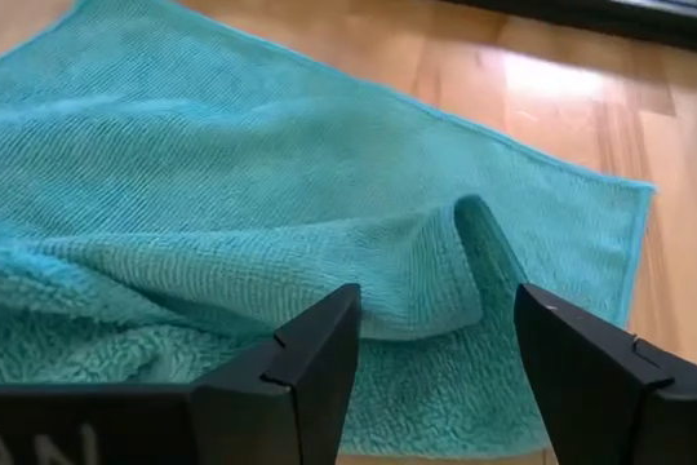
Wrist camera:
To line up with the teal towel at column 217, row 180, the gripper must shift left.
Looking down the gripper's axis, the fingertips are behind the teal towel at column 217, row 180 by 7 centimeters.
